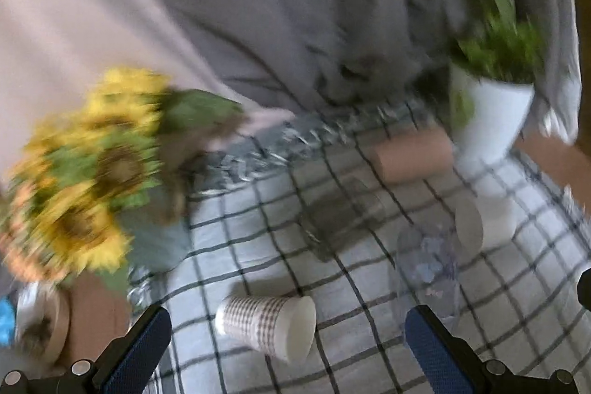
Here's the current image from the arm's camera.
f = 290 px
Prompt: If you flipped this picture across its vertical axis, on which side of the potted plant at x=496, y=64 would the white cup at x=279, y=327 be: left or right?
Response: right

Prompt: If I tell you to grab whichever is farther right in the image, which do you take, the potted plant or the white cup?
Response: the potted plant

